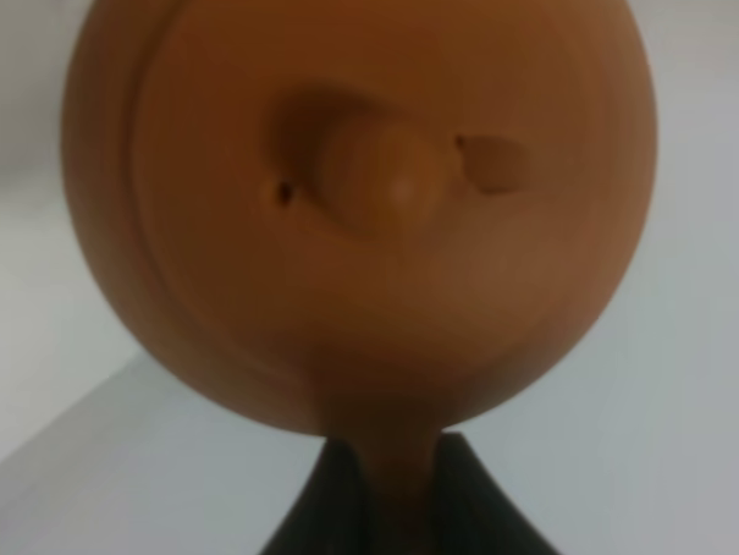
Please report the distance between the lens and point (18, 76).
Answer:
17.1 centimetres.
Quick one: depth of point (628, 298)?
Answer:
41.9 centimetres.
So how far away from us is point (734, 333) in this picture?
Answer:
41.9 centimetres.
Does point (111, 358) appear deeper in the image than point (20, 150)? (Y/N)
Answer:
Y.
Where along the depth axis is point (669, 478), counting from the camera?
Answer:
43.5 centimetres.
